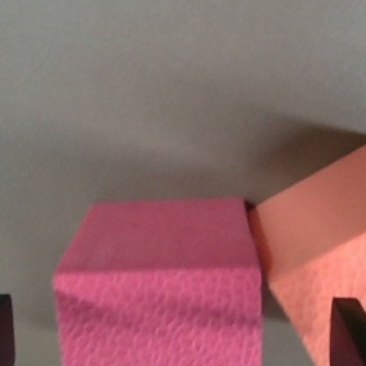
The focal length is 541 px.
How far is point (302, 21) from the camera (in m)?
0.200
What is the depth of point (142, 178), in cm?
21.2
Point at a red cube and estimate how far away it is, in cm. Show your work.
Location: (159, 342)
Endpoints: (58, 328), (262, 322)
Size in pixels = sqrt((262 - 58)^2 + (328 - 322)^2) = 204 px
Physical size ≈ 5.9 cm
Distance = focal length * physical size / size in pixels = 541 * 5.9 / 204 = 15.6 cm
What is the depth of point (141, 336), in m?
0.157
